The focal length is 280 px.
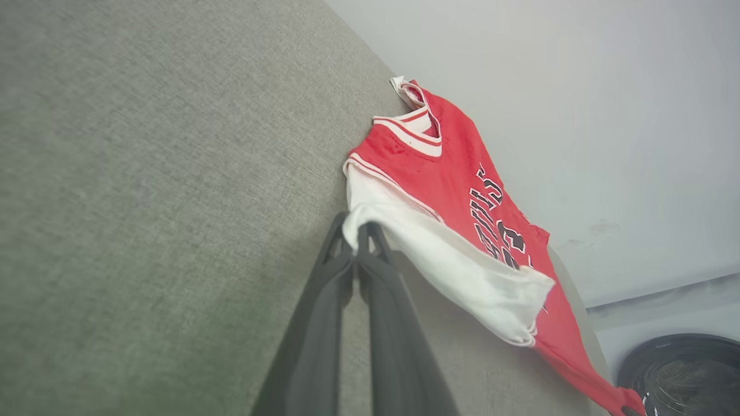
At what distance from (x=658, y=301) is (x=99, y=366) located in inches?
65.41

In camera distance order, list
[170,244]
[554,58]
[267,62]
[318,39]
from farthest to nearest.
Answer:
[554,58]
[318,39]
[267,62]
[170,244]

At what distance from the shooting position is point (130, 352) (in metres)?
0.091

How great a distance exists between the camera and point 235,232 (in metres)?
0.128

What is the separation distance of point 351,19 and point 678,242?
3.889 feet

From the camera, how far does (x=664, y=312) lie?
3.485ft

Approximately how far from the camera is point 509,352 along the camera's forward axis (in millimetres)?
249

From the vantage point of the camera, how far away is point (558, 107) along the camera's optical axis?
1.984 ft

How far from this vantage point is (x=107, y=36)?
0.411 ft

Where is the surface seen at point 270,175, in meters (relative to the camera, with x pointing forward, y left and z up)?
(0.153, 0.054, 0.012)

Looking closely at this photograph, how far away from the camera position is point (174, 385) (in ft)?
0.315

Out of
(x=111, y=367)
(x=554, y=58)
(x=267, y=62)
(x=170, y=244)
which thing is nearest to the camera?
(x=111, y=367)

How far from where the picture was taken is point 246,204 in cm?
13.7

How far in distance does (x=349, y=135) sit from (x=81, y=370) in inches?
7.46

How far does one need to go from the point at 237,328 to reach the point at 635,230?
1.137 m

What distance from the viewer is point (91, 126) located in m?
0.106

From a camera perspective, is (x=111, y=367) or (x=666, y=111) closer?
(x=111, y=367)

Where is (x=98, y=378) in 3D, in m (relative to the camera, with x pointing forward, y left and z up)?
(0.084, 0.086, -0.058)

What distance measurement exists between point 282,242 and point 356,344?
0.221ft

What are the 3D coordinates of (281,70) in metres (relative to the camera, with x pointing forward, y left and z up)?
(0.202, 0.064, 0.091)

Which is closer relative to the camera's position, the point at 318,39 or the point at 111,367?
the point at 111,367

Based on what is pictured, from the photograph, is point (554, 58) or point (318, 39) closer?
point (318, 39)

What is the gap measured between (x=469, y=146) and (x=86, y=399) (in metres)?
0.365
